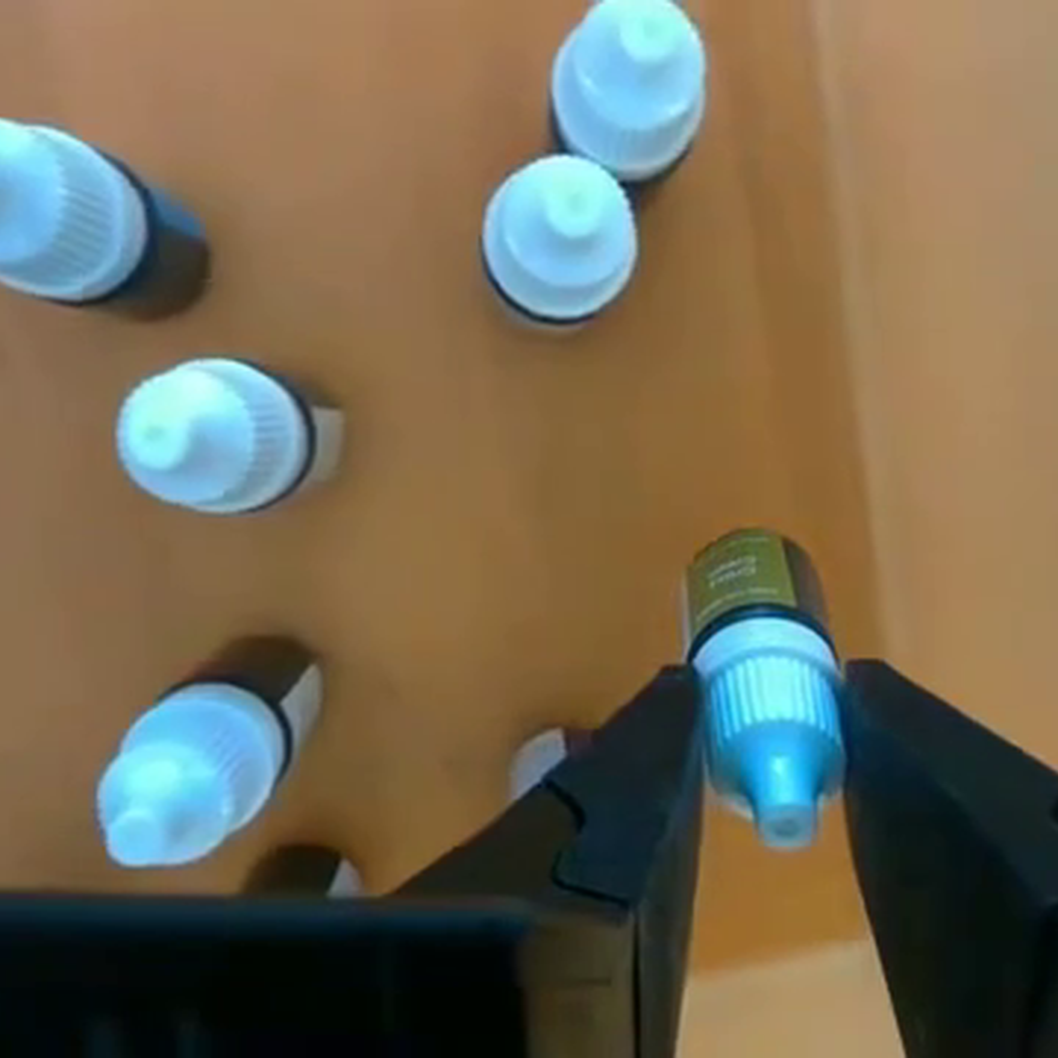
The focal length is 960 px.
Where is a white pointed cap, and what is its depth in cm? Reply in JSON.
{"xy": [630, 60], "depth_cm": 9.9}
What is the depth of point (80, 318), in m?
0.134
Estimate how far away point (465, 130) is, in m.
0.139
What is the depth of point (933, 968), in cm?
7.6
